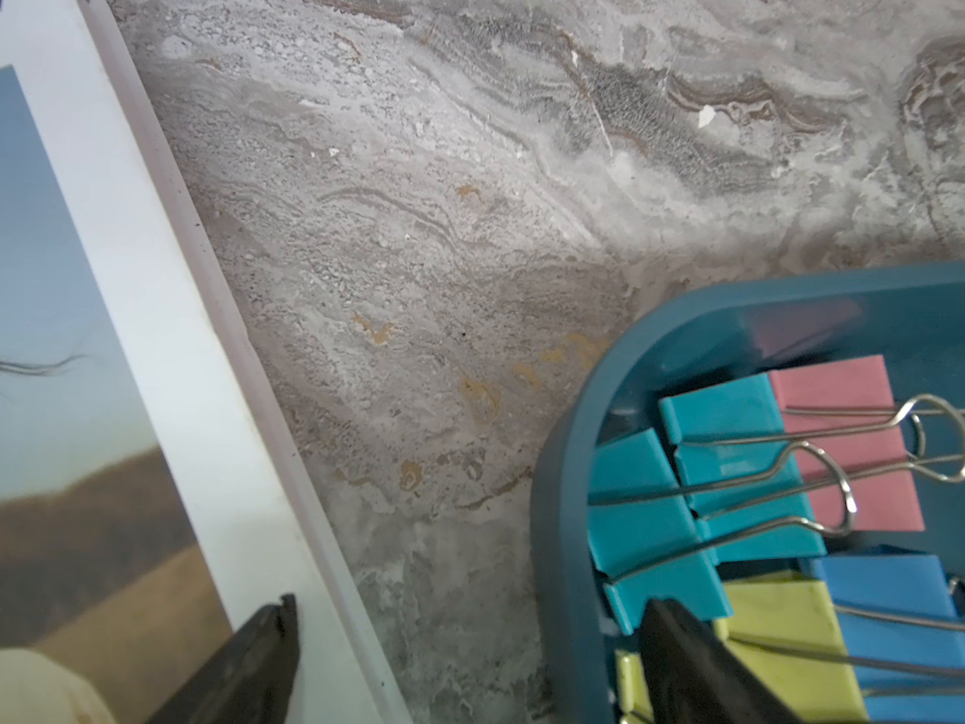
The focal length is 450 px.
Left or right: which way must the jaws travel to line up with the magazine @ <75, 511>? Left for the magazine @ <75, 511>.
